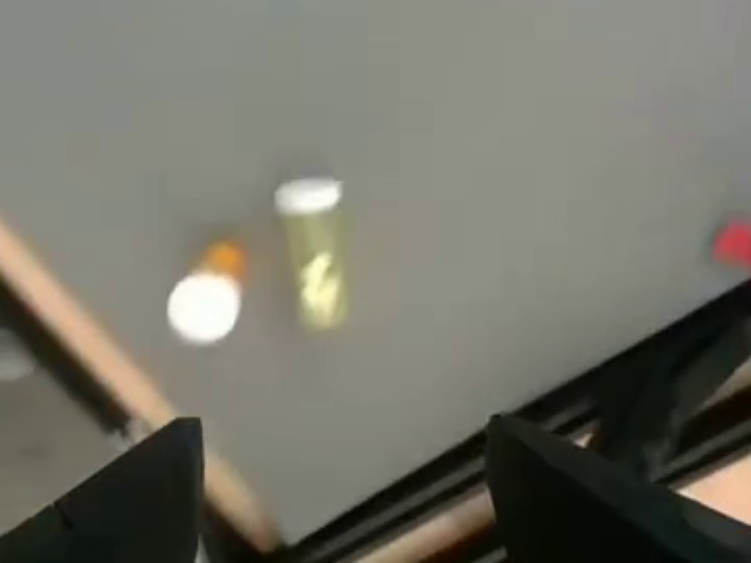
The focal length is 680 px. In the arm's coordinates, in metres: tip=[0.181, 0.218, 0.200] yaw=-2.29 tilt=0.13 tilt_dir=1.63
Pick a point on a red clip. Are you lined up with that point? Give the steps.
Red clip: pixel (743, 247)
Where the gripper would land: (366, 176)
Offset right in the image ≈ 0.164 m
Offset up in the image ≈ -0.026 m
Image right, in the arm's axes = (cos(yaw), sin(yaw)) = (cos(-2.29), sin(-2.29)) = (-0.659, -0.752)
Image up, in the arm's axes = (-sin(yaw), cos(yaw)) = (0.752, -0.659)
Move = offset right * image right + offset up * image up = 0.164 * (-0.659, -0.752) + (-0.026) * (0.752, -0.659) = (-0.128, -0.106) m
New position = tip + move = (0.181, 0.218) + (-0.128, -0.106) = (0.053, 0.112) m
Length of the move = sqrt((-0.128)^2 + (-0.106)^2) = 0.166 m
Lined up (within 0.02 m)? 0.166 >= 0.02, so no
